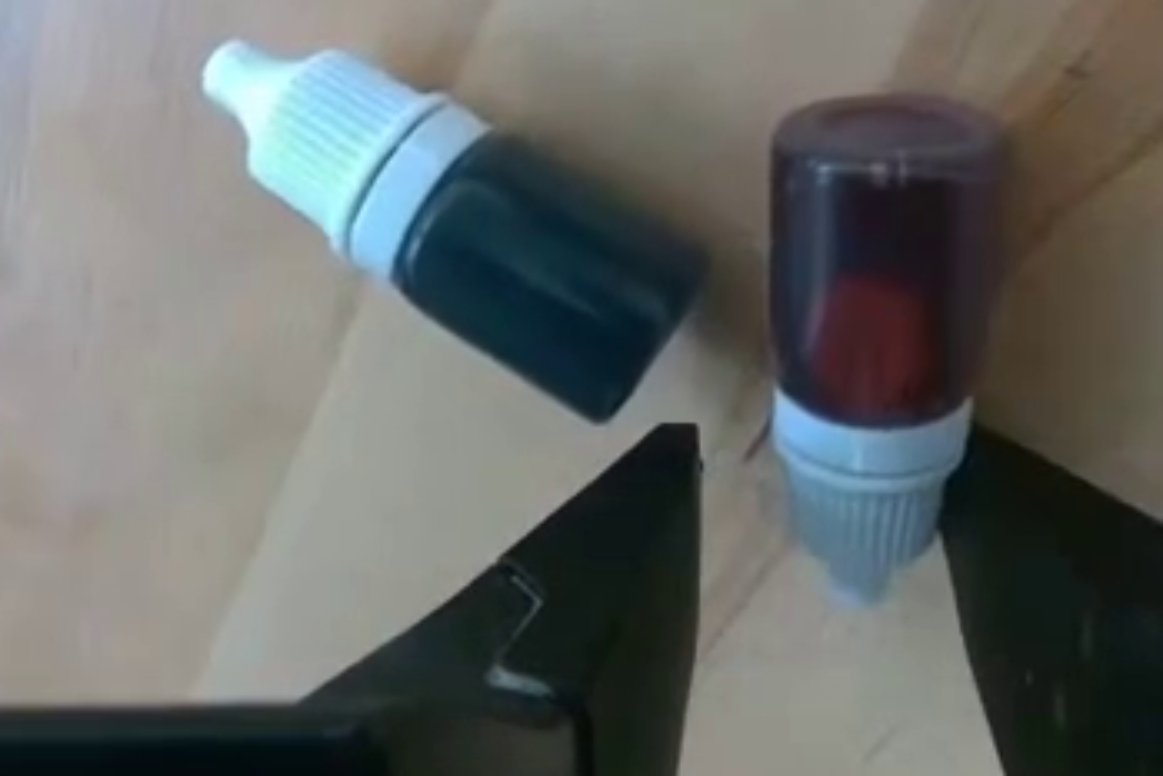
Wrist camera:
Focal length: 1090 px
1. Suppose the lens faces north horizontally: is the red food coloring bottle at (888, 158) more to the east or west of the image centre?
east
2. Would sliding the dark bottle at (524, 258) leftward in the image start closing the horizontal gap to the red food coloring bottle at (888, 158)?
no
